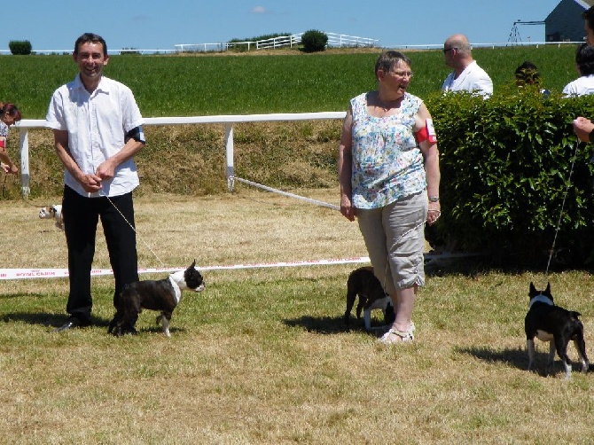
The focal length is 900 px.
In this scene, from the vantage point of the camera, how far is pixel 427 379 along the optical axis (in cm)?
566

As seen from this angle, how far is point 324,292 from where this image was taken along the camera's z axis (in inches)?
330

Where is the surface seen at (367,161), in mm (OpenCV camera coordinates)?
(484, -417, 6207)

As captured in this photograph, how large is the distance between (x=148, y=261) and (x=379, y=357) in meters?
4.70

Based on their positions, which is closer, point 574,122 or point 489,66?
point 574,122

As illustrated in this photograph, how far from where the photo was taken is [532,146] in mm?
8445

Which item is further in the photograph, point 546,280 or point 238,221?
point 238,221

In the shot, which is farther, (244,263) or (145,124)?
(145,124)

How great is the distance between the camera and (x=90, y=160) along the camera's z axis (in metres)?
6.73

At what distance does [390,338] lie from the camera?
6.48m

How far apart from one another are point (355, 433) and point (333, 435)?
11cm

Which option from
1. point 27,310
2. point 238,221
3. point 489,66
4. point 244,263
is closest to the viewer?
point 27,310

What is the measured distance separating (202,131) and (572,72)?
24.4 metres

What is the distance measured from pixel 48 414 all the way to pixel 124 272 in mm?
2085

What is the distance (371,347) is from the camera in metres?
6.39

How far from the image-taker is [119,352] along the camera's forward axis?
638 centimetres

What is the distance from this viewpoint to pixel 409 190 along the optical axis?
6180 millimetres

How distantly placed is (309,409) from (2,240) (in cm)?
771

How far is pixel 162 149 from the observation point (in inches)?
682

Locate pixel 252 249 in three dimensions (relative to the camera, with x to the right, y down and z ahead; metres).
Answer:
(-0.54, 0.32, 10.84)

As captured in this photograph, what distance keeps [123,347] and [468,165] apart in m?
3.90

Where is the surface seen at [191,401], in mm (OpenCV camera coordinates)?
(-622, 1049, 5305)

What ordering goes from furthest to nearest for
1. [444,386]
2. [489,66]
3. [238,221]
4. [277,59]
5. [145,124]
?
[277,59] → [489,66] → [145,124] → [238,221] → [444,386]
